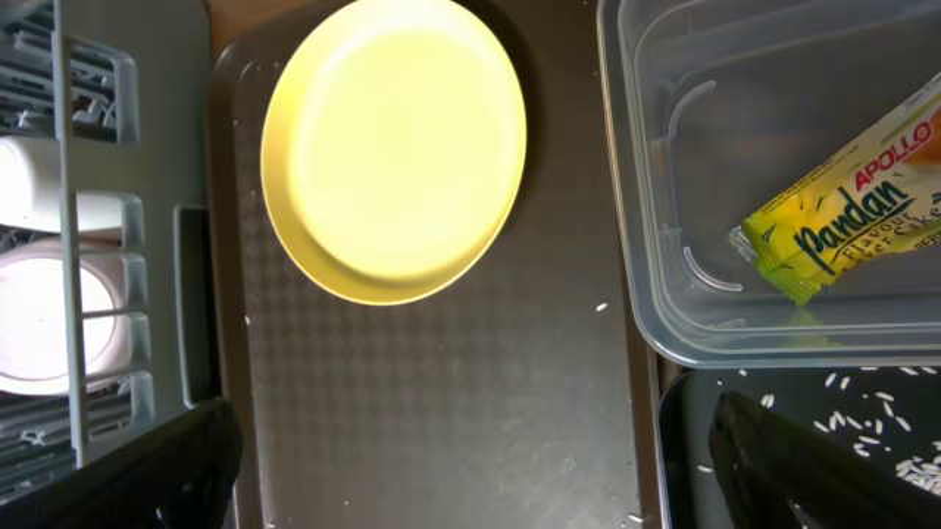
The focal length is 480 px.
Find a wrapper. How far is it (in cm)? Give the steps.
Pixel: (846, 199)
Edge pixels: (834, 156), (905, 250)
Span in pixels = √((905 − 834)² + (250 − 156)²) = 118 px
Actual span ≈ 4.5 cm
Depth = focal length × actual span / span in pixels = 480 × 4.5 / 118 = 18.3 cm
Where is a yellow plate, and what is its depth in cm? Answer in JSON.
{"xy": [393, 147], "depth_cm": 29.9}
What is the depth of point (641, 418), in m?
0.241
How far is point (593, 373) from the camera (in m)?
0.254
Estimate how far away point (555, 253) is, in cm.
26.1
